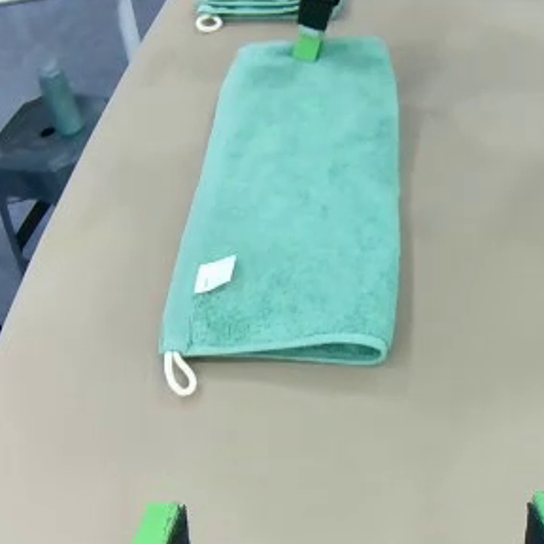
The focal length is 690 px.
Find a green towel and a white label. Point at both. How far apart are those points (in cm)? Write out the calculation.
Green towel: at (297, 195), depth ≈ 56.5 cm
White label: at (214, 274), depth ≈ 51.5 cm
Difference across the image ≈ 9.2 cm
Depth difference = 56.5 - 51.5 = 5.0 cm
Distance = sqrt(difference across the image^2 + depth difference^2) = sqrt(9.2^2 + 5.0^2) = 10.5 cm
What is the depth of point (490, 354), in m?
0.476
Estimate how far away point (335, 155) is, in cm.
57.8
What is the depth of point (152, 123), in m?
0.635
